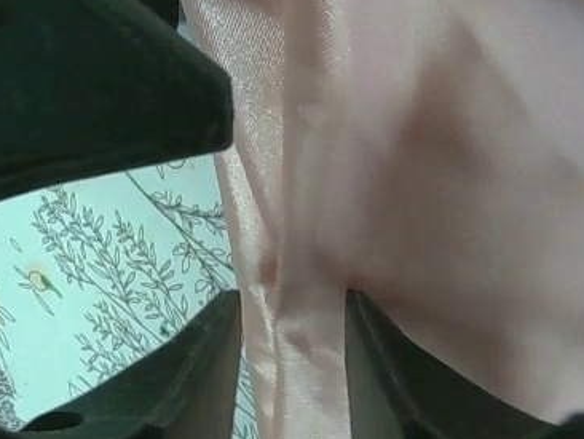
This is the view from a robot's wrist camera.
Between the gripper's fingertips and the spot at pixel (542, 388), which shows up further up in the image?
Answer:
the gripper's fingertips
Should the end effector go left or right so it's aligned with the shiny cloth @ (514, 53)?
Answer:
right
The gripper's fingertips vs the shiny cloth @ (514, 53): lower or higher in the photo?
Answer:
lower
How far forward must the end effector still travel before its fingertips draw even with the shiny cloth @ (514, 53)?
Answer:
0.019 meters
